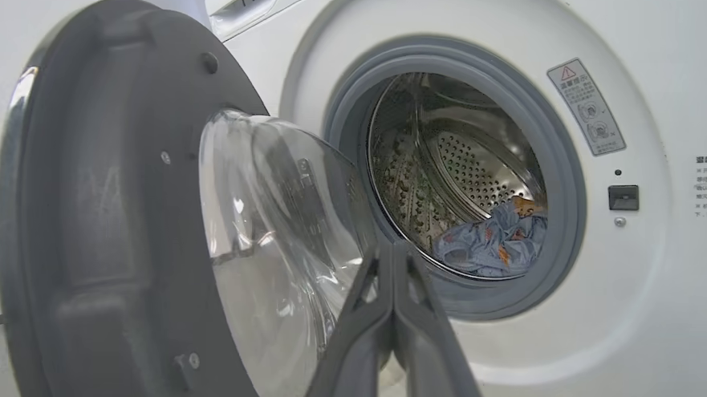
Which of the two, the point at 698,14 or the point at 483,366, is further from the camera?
the point at 483,366

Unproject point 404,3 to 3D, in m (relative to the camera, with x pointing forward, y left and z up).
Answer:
(0.373, -0.049, 0.190)

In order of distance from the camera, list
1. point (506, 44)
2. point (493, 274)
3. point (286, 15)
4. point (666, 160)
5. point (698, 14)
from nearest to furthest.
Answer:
point (698, 14)
point (666, 160)
point (506, 44)
point (286, 15)
point (493, 274)

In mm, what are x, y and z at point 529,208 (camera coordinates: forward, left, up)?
(557, -256, -15)

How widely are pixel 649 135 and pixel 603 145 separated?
0.115 ft

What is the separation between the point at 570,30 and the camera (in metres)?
0.29

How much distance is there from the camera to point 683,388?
32.2 cm

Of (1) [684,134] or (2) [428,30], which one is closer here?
(1) [684,134]

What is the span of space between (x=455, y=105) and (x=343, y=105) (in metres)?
0.32

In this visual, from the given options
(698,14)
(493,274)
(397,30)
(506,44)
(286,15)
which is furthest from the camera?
(493,274)

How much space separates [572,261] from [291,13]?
0.40m

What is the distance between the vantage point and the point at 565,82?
311 millimetres

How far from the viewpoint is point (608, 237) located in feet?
1.11

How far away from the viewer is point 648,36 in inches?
9.85

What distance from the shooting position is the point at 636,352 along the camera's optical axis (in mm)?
340

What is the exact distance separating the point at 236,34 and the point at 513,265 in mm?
485

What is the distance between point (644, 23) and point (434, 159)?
0.55 meters

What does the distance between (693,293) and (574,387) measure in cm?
16.6

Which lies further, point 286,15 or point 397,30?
point 286,15

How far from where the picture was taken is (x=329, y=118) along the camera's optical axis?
0.51 metres

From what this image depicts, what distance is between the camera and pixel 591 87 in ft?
0.98

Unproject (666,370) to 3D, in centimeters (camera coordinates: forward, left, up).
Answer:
(32.6, -27.5, -15.3)

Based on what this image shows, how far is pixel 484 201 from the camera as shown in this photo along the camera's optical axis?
754 millimetres
